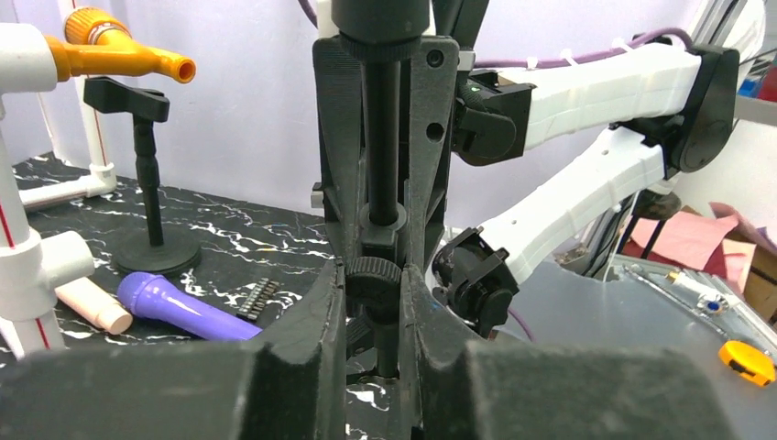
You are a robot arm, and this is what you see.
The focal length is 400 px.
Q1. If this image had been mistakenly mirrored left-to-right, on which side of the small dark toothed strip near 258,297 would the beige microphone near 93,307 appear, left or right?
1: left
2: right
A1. 2

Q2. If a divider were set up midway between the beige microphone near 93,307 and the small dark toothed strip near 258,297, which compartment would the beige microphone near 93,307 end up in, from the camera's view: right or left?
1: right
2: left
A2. 2

